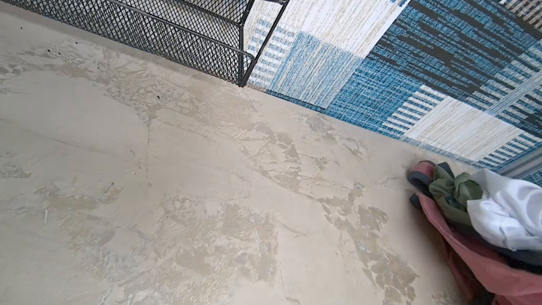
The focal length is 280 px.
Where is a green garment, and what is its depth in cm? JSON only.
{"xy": [451, 192], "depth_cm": 45.9}
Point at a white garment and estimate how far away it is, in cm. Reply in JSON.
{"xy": [525, 218], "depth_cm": 37.7}
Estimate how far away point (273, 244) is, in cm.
33.7
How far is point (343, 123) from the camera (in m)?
0.539
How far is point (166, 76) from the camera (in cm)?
41.7
